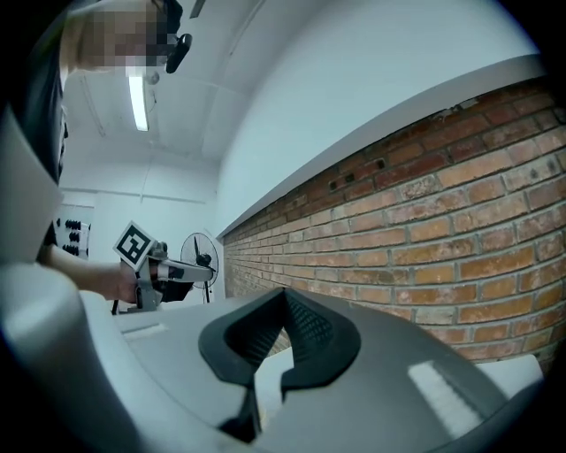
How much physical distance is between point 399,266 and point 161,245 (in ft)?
1.952

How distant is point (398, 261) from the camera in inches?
11.93

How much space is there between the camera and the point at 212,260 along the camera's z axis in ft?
6.225

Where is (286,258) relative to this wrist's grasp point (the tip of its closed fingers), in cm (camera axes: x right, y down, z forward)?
(2.1, 13.6, 62.0)

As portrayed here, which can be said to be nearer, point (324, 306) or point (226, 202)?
point (324, 306)

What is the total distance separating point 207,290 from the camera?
5.248 feet

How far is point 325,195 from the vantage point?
1.771 ft

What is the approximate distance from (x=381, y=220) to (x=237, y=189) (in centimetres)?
113.0

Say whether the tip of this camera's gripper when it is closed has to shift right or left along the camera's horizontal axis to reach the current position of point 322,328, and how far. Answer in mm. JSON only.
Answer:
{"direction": "right", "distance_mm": 29}

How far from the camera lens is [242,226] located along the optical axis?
4.623ft

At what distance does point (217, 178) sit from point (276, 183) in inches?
98.13

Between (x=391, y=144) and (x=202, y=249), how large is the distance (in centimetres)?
221.2

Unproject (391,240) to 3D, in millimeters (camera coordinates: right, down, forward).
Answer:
(310, 45, 326)

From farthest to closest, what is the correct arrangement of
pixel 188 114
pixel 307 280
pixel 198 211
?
pixel 198 211 > pixel 188 114 > pixel 307 280

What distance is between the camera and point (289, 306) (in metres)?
0.094

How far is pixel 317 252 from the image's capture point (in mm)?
555

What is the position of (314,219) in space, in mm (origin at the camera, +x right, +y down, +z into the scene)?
(133, -22, 584)

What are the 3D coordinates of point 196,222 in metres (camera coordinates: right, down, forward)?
(-1.604, -0.042, 2.190)

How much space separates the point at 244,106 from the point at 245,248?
193.5cm

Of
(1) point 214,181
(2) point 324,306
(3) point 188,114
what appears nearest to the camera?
(2) point 324,306

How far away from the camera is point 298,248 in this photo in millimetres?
655

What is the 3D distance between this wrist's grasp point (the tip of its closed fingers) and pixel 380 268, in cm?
38.8

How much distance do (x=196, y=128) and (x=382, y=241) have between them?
289.5 centimetres

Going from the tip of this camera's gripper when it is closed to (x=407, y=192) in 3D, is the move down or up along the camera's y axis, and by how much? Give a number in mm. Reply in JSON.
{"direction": "up", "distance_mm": 145}

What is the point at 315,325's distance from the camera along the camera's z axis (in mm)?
69

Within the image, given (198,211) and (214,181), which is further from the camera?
(214,181)

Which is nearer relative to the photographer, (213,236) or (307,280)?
(307,280)
